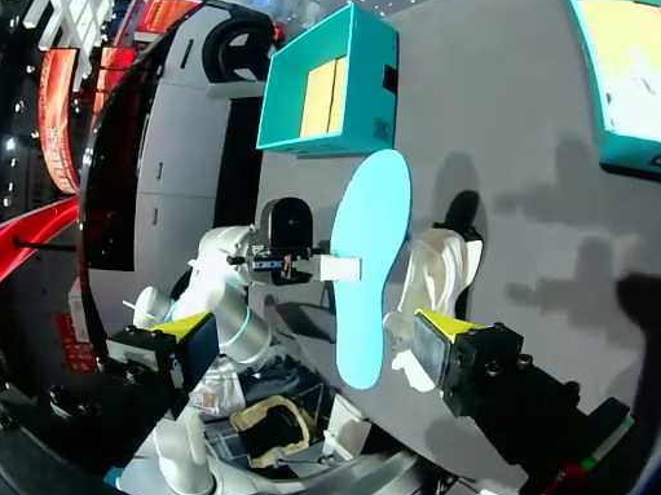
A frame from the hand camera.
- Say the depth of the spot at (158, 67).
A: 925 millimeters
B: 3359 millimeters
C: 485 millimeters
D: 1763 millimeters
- D
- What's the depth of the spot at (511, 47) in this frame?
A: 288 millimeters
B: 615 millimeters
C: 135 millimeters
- A
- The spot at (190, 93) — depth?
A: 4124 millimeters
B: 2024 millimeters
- B
